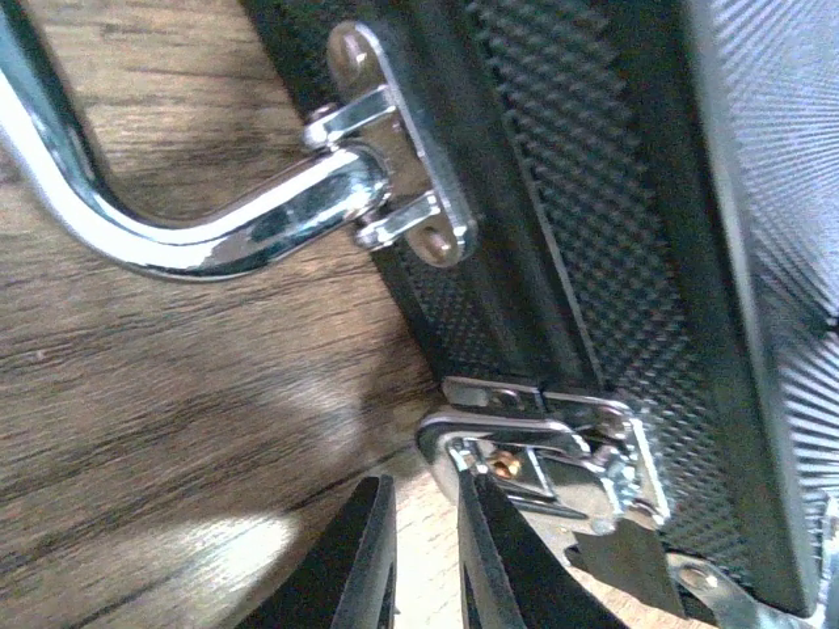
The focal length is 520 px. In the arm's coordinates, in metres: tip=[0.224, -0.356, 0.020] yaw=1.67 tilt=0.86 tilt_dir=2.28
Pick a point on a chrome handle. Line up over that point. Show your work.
Chrome handle: pixel (328, 190)
Where the gripper would land: (391, 493)
Offset right in the image ≈ -0.029 m
Offset up in the image ≈ 0.050 m
Image right, in the arm's axes = (cos(yaw), sin(yaw)) = (cos(1.67), sin(1.67)) = (-0.099, 0.995)
Image up, in the arm's axes = (-sin(yaw), cos(yaw)) = (-0.995, -0.099)
Move = offset right × image right + offset up × image up = -0.029 × (-0.099, 0.995) + 0.050 × (-0.995, -0.099) = (-0.047, -0.034) m
New position = tip + move = (0.224, -0.356) + (-0.047, -0.034) = (0.177, -0.390) m
Length of the move = √((-0.047)² + (-0.034)²) = 0.058 m
Lined up already (within 0.02 m)? 0.058 ≥ 0.02, so no
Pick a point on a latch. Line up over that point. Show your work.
Latch: pixel (376, 173)
Where the gripper would land: (391, 493)
Offset right in the image ≈ -0.023 m
Offset up in the image ≈ 0.054 m
Image right, in the arm's axes = (cos(yaw), sin(yaw)) = (cos(1.67), sin(1.67)) = (-0.099, 0.995)
Image up, in the arm's axes = (-sin(yaw), cos(yaw)) = (-0.995, -0.099)
Move = offset right × image right + offset up × image up = -0.023 × (-0.099, 0.995) + 0.054 × (-0.995, -0.099) = (-0.051, -0.028) m
New position = tip + move = (0.224, -0.356) + (-0.051, -0.028) = (0.173, -0.384) m
Length of the move = √((-0.051)² + (-0.028)²) = 0.058 m
Lined up already (within 0.02 m)? 0.058 ≥ 0.02, so no
